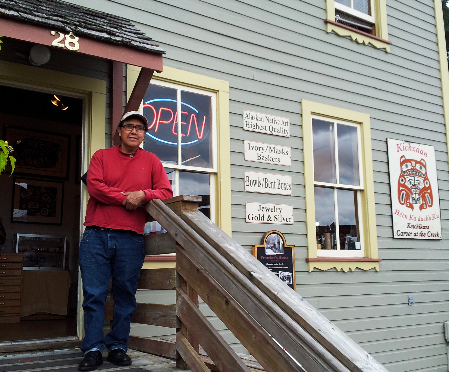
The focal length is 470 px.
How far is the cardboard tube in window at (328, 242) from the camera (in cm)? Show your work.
Edges: (327, 232), (328, 249)
Actual size ≈ 21.2 cm
Apparent size = √((328 - 327)² + (249 - 232)²) = 17 px
Distance = focal length · actual size / apparent size = 470 · 21.2 / 17 = 586.1 cm
